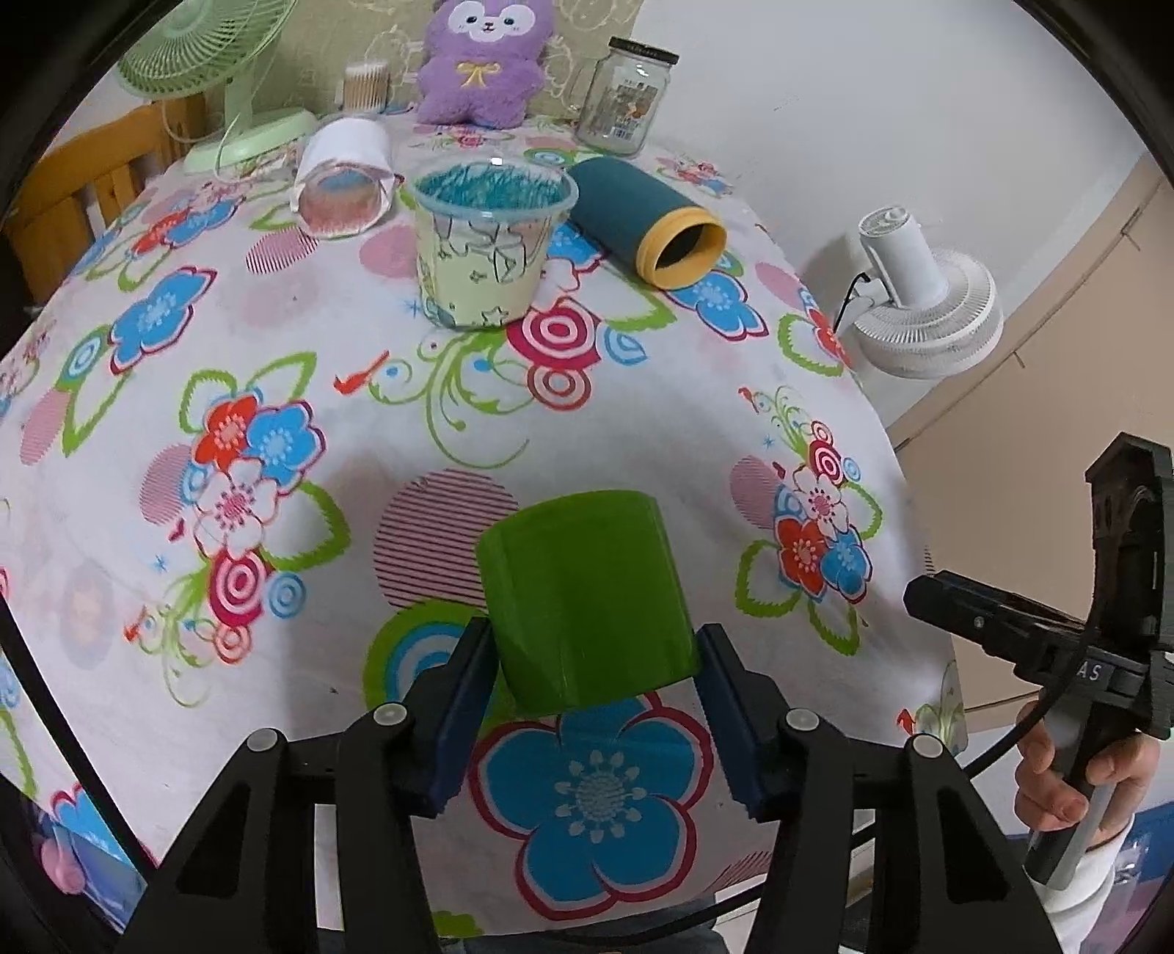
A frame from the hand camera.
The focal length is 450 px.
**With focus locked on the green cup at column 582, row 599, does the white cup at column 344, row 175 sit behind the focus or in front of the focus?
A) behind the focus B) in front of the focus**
A

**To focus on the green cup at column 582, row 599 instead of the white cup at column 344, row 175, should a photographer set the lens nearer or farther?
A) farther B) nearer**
B

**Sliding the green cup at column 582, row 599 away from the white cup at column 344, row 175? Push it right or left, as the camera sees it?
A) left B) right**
B

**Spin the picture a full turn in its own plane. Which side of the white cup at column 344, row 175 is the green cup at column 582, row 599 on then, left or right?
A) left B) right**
B

